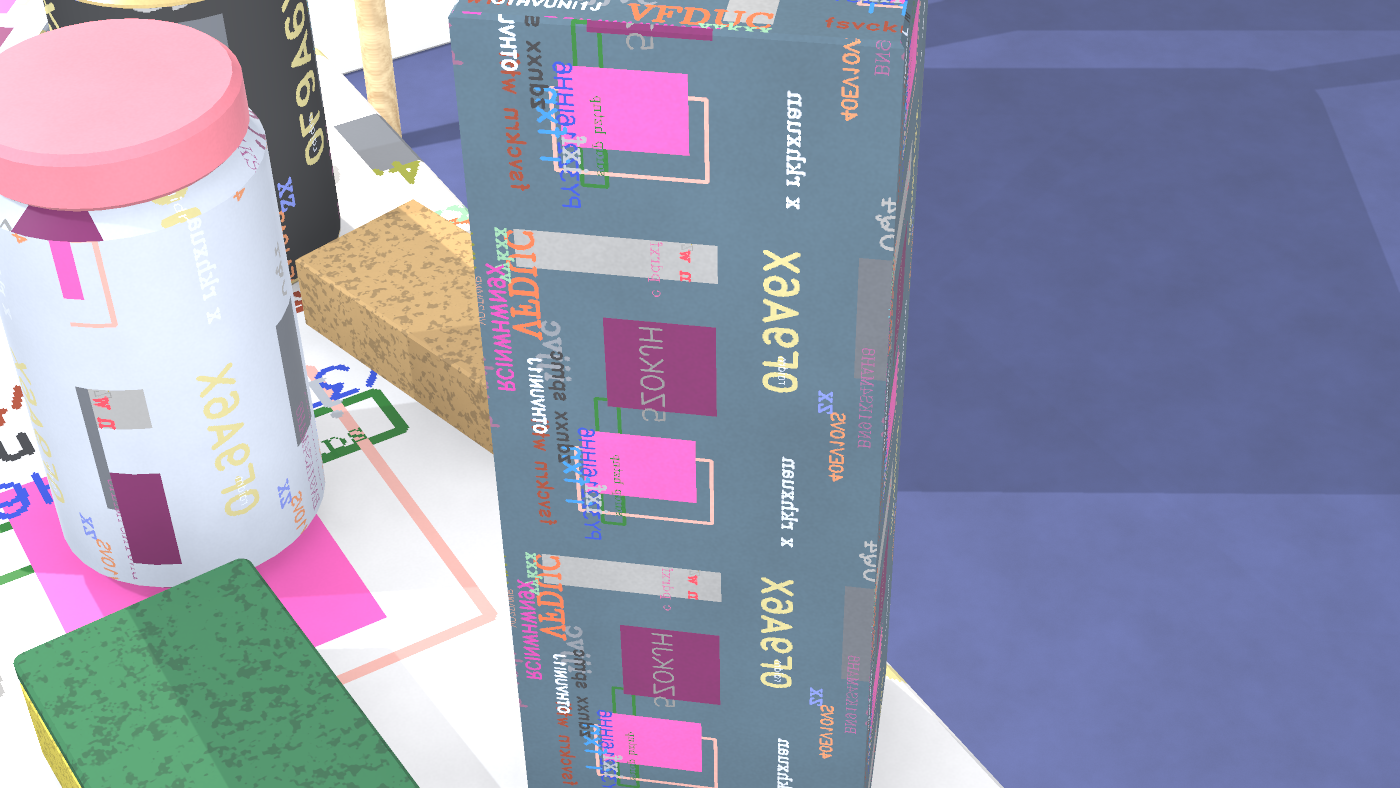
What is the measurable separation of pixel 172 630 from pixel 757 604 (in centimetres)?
15.2

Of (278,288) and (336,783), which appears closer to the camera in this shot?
(336,783)

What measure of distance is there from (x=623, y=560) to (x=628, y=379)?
46 mm

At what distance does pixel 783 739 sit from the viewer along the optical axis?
0.428 meters

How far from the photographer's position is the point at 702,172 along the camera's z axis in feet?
1.122

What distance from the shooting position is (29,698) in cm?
46.9

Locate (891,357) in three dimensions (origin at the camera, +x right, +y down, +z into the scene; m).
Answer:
(0.035, -0.007, 0.375)

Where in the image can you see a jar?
(152, 301)

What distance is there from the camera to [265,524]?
525 millimetres

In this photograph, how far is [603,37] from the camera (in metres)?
0.329

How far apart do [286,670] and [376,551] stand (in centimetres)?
8.1

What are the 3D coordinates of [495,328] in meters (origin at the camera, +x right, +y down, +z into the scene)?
(-0.037, -0.012, 0.371)

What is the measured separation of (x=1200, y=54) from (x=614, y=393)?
1.837m

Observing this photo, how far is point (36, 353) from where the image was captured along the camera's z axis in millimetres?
484

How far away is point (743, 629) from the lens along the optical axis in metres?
0.409

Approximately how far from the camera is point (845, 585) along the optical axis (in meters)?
0.397

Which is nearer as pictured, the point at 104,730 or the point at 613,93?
the point at 613,93

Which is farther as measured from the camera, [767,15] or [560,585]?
[560,585]
